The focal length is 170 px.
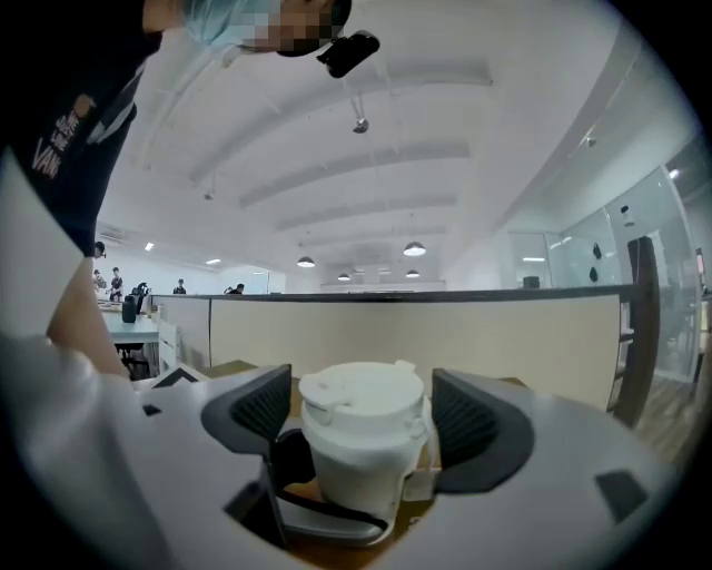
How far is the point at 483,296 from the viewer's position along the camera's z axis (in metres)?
0.38

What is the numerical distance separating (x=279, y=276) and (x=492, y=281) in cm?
643.1

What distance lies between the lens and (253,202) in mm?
3426

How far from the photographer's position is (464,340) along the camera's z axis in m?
0.38

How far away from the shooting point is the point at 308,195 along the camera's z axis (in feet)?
11.59

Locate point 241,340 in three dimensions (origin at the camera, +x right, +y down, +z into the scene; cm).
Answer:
(-49.0, 22.9, 60.4)

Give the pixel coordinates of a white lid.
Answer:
(362, 402)

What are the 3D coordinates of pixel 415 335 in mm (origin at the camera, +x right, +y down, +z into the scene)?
(148, 130, 416)

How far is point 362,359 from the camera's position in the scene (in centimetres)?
44.7

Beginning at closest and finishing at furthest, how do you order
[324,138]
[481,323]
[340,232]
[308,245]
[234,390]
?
[234,390]
[481,323]
[324,138]
[340,232]
[308,245]

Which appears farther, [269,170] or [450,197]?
[450,197]

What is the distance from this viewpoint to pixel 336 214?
13.525ft

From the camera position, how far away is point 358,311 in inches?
18.57

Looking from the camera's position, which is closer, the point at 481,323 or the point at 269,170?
the point at 481,323

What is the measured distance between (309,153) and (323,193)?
1.06 meters

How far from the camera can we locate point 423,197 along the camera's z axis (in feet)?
11.35

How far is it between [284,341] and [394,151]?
3.26 m

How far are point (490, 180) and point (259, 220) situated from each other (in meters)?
5.48
